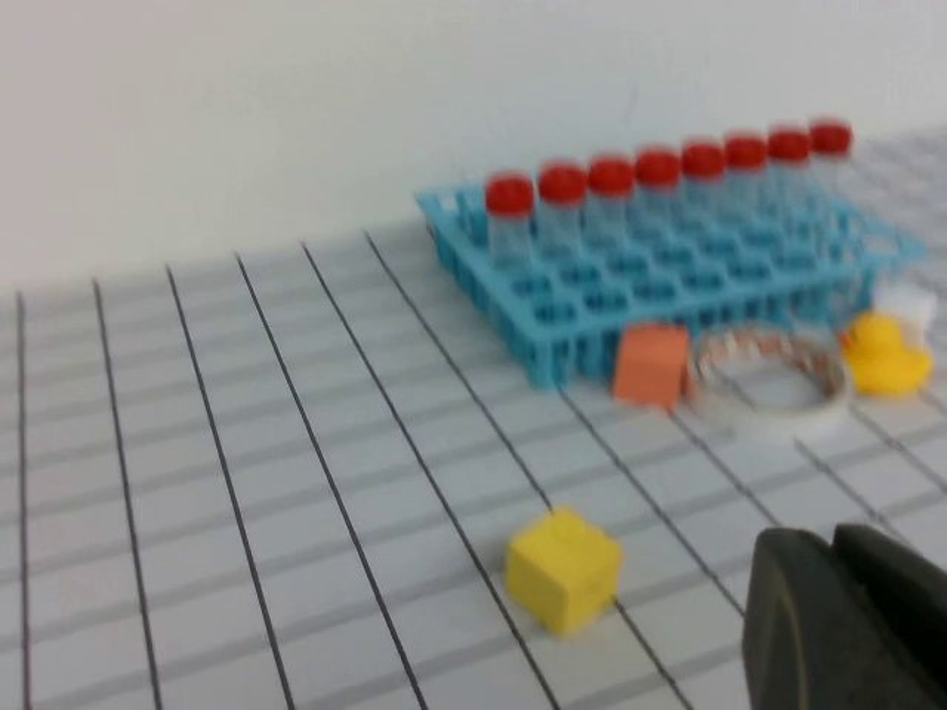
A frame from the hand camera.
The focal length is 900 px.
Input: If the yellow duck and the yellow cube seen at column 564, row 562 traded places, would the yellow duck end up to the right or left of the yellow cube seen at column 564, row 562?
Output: Left
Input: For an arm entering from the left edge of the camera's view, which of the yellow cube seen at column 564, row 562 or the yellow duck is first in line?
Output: The yellow cube
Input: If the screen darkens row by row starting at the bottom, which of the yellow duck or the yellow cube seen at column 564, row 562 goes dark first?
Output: The yellow cube
